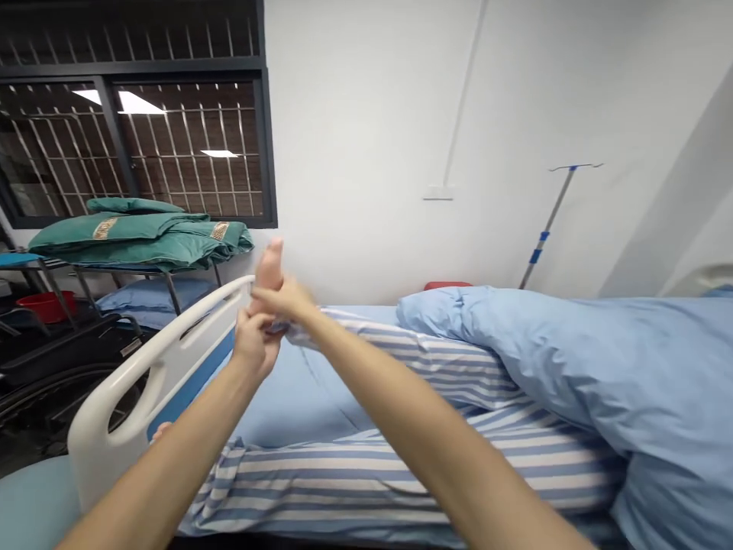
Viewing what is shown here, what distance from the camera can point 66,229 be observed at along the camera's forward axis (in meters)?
0.550

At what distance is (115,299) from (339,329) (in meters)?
1.056

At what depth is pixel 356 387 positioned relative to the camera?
0.274m

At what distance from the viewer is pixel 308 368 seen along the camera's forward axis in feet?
2.047

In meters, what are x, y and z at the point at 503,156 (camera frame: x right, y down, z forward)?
(0.427, -0.503, 0.861)

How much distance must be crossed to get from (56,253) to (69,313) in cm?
32.5

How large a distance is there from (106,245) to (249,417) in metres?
0.805

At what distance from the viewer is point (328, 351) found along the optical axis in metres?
0.328

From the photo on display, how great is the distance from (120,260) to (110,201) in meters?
0.241

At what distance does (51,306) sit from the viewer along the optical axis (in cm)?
80.8

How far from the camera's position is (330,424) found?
1.673 feet

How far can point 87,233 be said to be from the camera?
557 mm

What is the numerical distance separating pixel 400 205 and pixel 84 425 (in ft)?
3.712

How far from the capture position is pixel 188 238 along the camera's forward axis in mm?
692

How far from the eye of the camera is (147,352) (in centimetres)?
35.2

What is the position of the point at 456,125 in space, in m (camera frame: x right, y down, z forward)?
(0.284, -0.647, 0.845)

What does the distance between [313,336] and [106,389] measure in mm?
326

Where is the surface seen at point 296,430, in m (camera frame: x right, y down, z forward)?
(-0.145, 0.424, 0.468)
